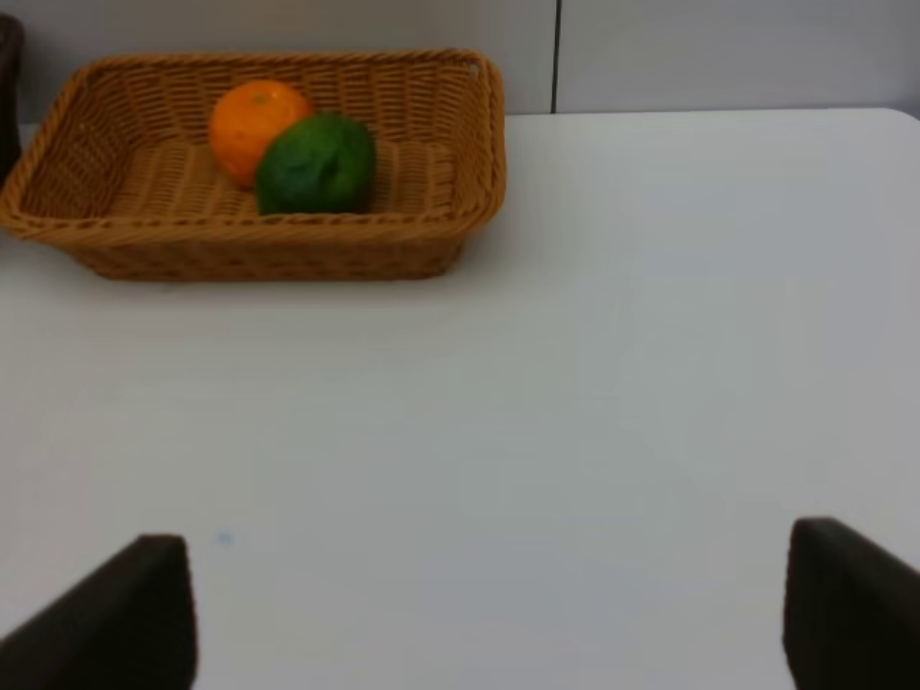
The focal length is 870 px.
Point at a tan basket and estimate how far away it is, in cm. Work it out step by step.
Position in the image: (431, 245)
Opposite edges: (12, 171), (505, 163)
Size in pixels = sqrt((505 - 12)^2 + (171 - 163)^2) = 493 px
Physical size: about 29.9 cm
Depth = focal length * physical size / size in pixels = 870 * 29.9 / 493 = 52.8 cm
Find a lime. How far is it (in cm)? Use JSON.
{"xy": [318, 161], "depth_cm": 52.3}
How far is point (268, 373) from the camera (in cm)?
50.4
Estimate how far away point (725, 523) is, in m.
0.43
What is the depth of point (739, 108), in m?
0.68
